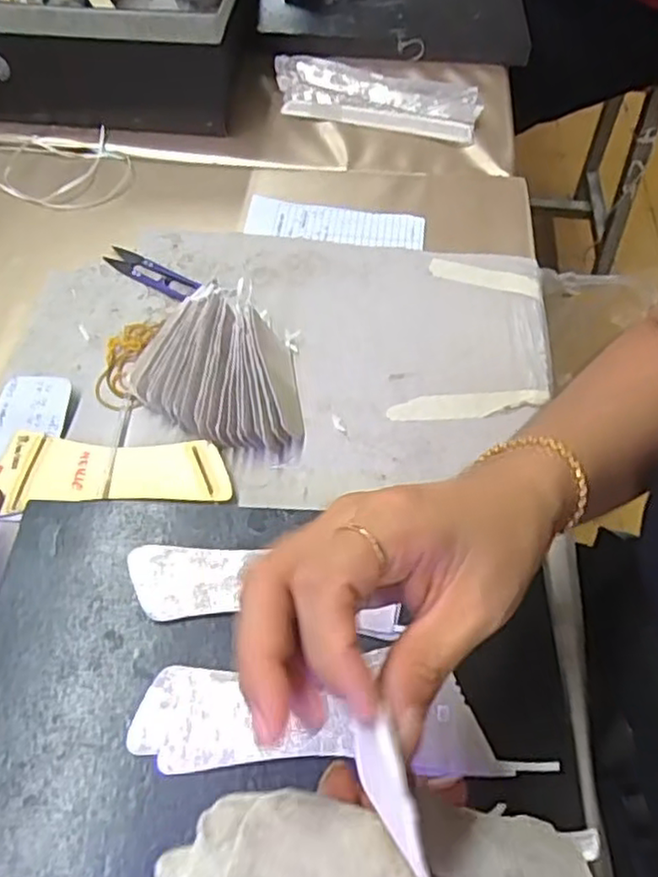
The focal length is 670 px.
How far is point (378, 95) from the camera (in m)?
0.650
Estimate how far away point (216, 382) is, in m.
0.418
